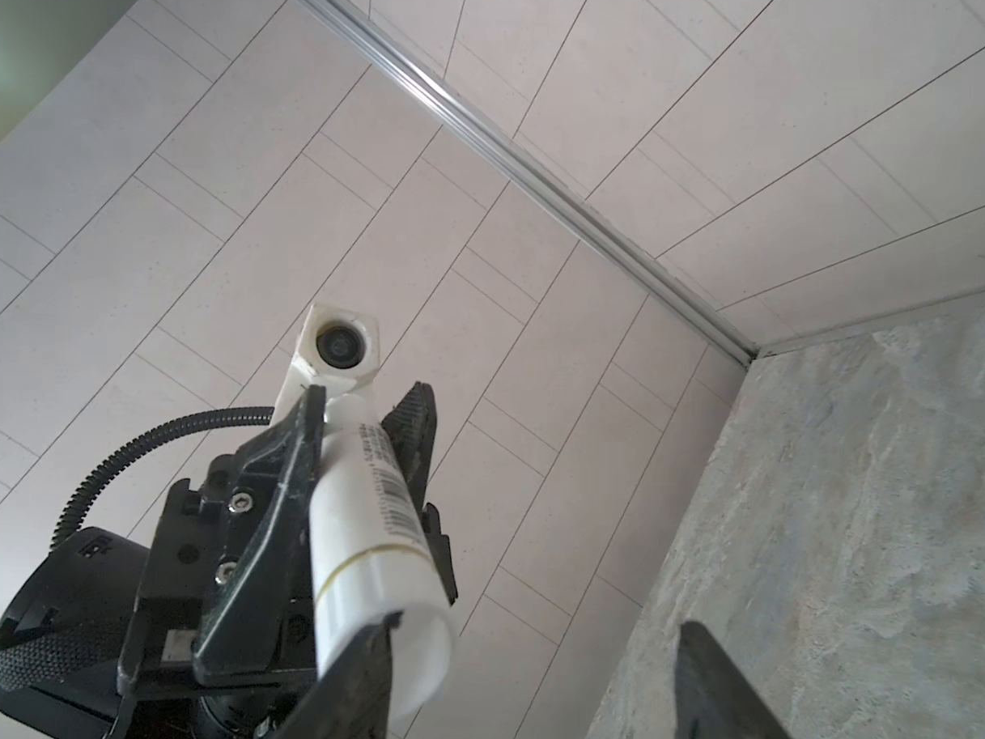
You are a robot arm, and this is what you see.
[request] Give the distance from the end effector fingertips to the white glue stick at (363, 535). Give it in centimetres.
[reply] 3.8 cm
